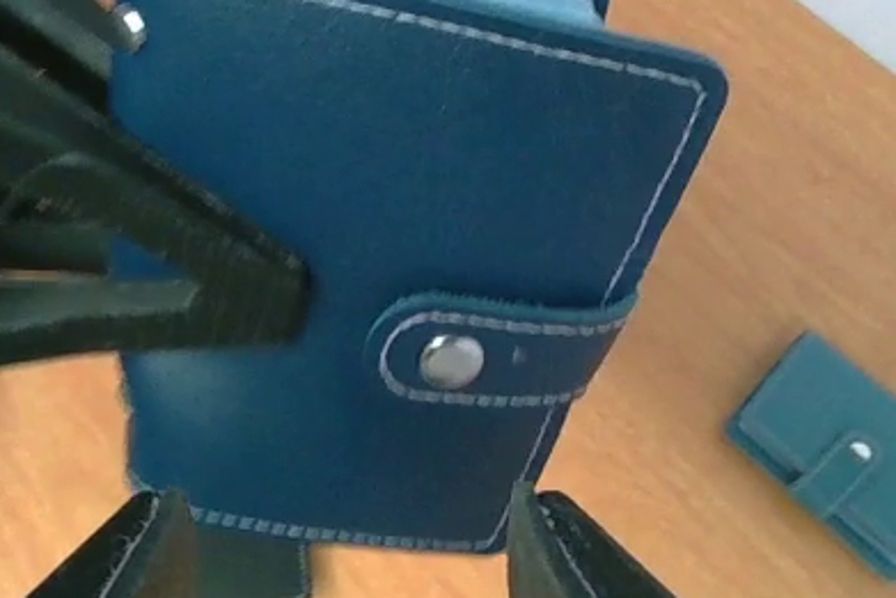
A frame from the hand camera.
Q: Where would you grab the teal wallet, its left or right side, to pull it out toward the nearest side edge of the image?
A: right
Q: Moving the teal wallet away from the photo's centre by pulling: which side is the puller on, left or right?
A: right
